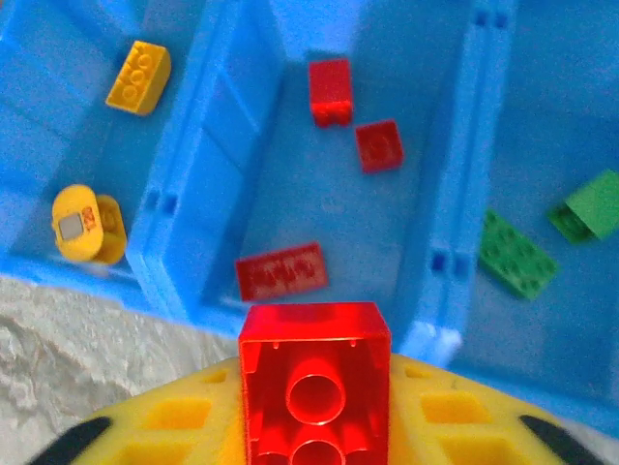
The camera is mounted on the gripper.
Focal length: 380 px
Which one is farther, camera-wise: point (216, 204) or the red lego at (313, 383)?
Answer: Point (216, 204)
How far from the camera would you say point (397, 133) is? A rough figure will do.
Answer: ~28 centimeters
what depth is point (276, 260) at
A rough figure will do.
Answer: ~28 centimeters
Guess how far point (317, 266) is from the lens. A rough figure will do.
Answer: ~28 centimeters
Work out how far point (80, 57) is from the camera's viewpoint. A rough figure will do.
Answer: ~30 centimeters
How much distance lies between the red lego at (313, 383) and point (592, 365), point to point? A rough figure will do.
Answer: ~28 centimeters
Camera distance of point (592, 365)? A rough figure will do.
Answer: ~26 centimeters
